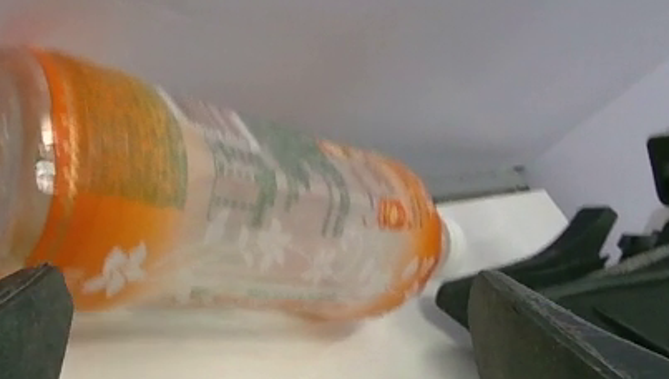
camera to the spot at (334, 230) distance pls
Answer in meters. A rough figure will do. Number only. 0.23
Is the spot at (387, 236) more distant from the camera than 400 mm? No
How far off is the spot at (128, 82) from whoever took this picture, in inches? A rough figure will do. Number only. 7
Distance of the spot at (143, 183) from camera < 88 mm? No
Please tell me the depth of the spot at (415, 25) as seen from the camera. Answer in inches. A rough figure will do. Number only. 12
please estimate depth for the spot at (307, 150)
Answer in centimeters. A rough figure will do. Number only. 23
